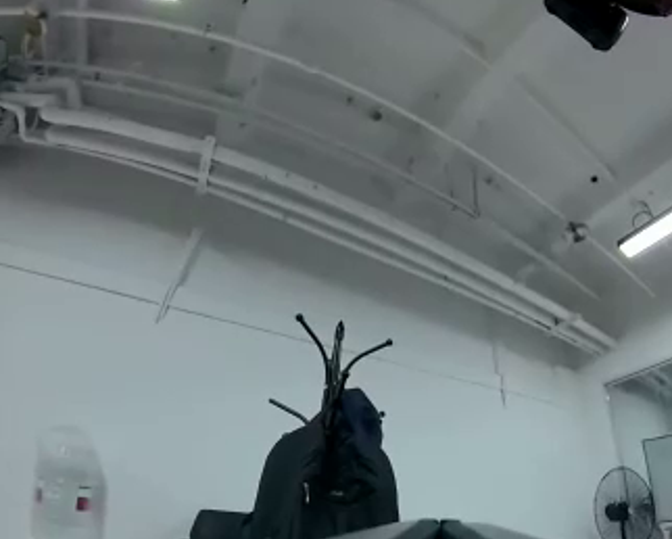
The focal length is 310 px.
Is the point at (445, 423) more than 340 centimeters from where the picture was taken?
no
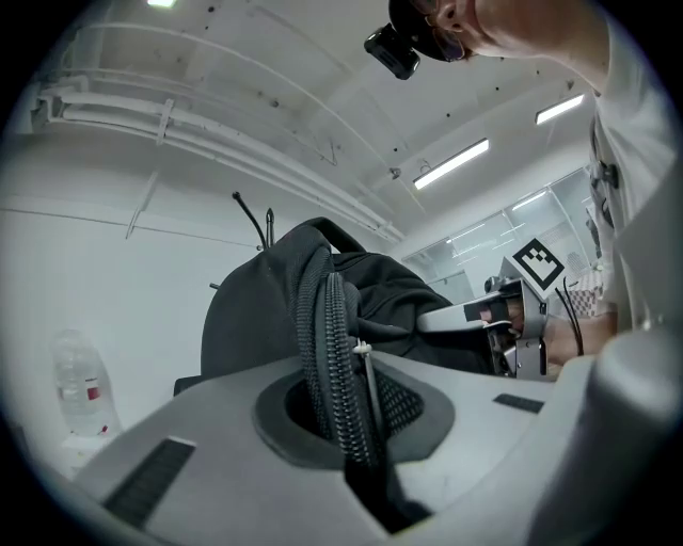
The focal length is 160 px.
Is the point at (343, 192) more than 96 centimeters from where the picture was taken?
yes
